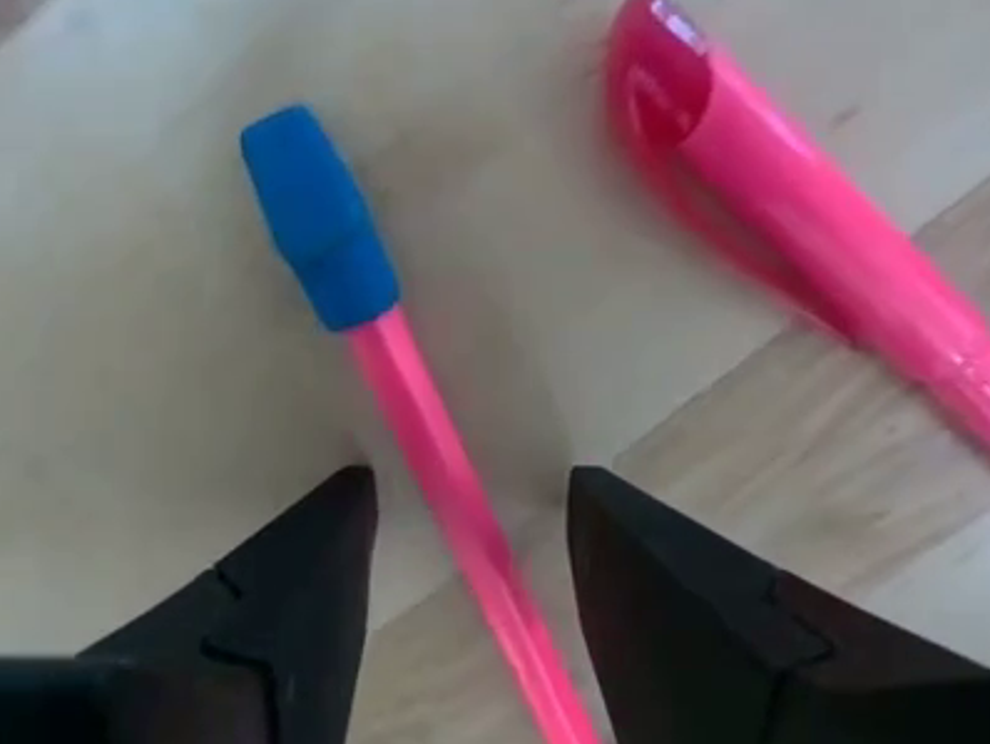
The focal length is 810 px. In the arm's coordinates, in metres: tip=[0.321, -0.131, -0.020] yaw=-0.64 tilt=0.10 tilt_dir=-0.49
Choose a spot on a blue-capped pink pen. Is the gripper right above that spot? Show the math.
Blue-capped pink pen: at (419, 421)
Going straight down, the gripper lands at: (473, 509)
Gap right in the picture ~ -0.009 m
Gap up in the picture ~ 0.018 m
Picture right, in the arm's axes = (cos(yaw), sin(yaw)) = (cos(-0.64), sin(-0.64)) = (0.802, -0.597)
Picture up, in the arm's axes = (-sin(yaw), cos(yaw)) = (0.597, 0.802)
Move = gap right * picture right + gap up * picture up = -0.009 * (0.802, -0.597) + 0.018 * (0.597, 0.802) = (0.004, 0.020) m
Target = tip + move = (0.321, -0.131) + (0.004, 0.020) = (0.325, -0.111) m
Length of the move = sqrt(0.004**2 + 0.020**2) = 0.02040 m
Lined up (within 0.02 m)? 0.02040 >= 0.02, so no
